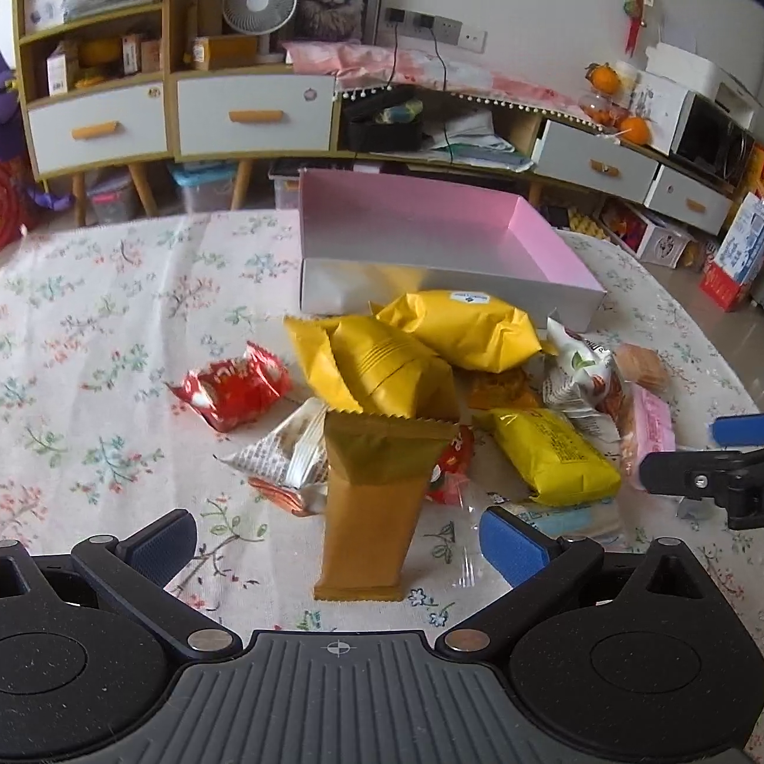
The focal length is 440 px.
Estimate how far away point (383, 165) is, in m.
1.024
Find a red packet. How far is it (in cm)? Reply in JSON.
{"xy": [234, 385], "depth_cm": 24.0}
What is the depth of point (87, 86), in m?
0.707
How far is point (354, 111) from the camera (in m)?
0.870
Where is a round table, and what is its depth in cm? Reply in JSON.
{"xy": [46, 353], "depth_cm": 27.8}
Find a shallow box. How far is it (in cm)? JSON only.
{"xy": [428, 230], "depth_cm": 43.0}
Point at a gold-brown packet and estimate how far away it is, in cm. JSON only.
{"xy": [375, 500], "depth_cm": 15.1}
